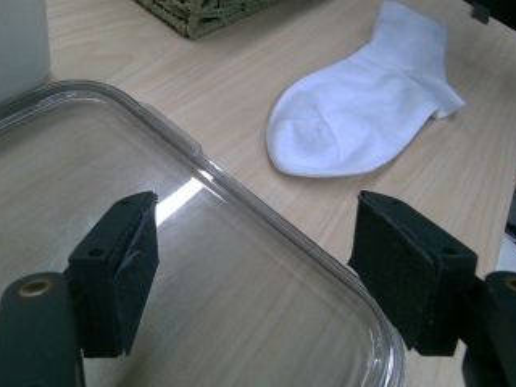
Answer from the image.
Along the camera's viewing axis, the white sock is 236 mm out.
